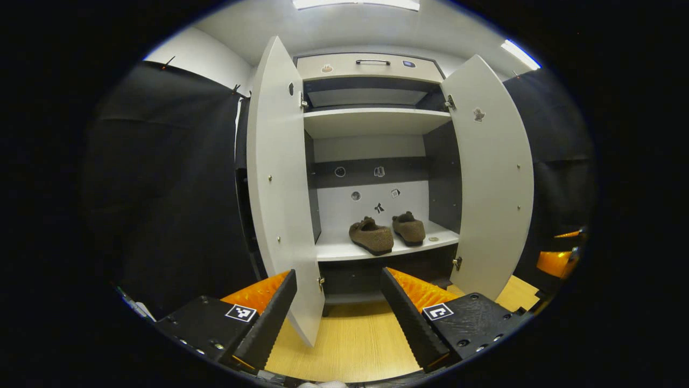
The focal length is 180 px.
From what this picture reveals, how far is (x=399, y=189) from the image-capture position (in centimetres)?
73.0

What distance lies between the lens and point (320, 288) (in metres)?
0.450

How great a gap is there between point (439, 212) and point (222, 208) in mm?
1083

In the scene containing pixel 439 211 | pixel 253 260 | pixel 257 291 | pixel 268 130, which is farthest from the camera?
pixel 253 260

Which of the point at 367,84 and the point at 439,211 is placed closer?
the point at 367,84

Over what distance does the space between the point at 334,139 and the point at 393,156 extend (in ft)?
0.888

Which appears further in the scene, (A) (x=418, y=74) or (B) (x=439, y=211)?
(B) (x=439, y=211)

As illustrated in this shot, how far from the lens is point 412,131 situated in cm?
63.0

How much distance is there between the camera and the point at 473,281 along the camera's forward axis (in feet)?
1.101

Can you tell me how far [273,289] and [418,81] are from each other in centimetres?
70.1

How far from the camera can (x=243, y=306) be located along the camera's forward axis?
72 mm

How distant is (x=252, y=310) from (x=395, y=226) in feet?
1.815

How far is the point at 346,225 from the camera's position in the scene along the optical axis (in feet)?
2.440

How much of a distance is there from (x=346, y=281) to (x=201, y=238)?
725 mm

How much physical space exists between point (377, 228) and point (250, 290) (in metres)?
0.459

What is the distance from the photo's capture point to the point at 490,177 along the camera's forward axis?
305 mm

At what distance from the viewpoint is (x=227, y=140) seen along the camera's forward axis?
0.813 m

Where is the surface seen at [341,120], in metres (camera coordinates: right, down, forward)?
(-0.009, -0.270, 0.495)

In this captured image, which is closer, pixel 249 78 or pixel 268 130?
pixel 268 130

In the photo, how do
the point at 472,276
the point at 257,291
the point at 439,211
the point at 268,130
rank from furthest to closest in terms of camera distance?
the point at 439,211 > the point at 472,276 > the point at 268,130 > the point at 257,291

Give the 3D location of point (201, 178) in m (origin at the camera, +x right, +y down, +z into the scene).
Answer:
(-0.716, -0.102, 0.643)

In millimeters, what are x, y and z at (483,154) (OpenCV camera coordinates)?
(356, -120, 320)

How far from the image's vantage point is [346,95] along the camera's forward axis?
560mm
